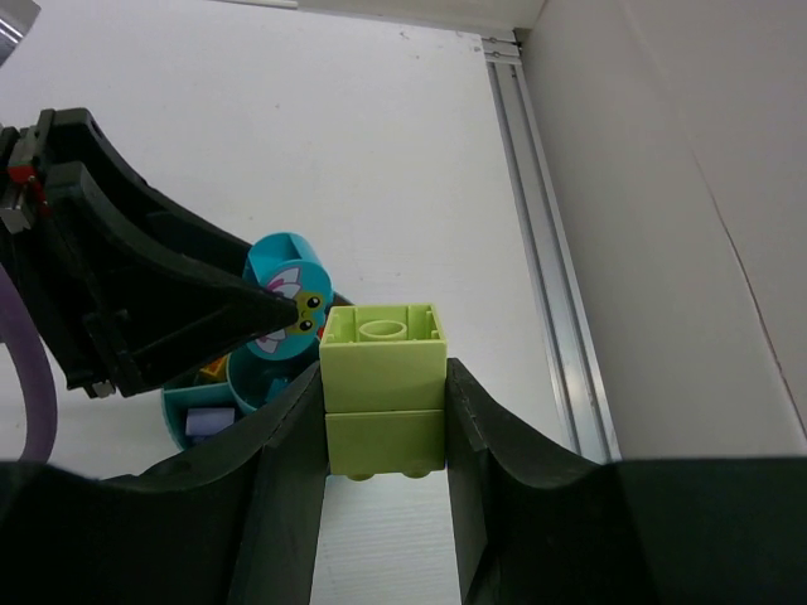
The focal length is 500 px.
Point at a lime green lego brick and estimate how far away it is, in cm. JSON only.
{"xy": [382, 353], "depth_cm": 12.5}
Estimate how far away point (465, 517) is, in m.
0.090
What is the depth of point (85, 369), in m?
0.204
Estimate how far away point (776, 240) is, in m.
0.353
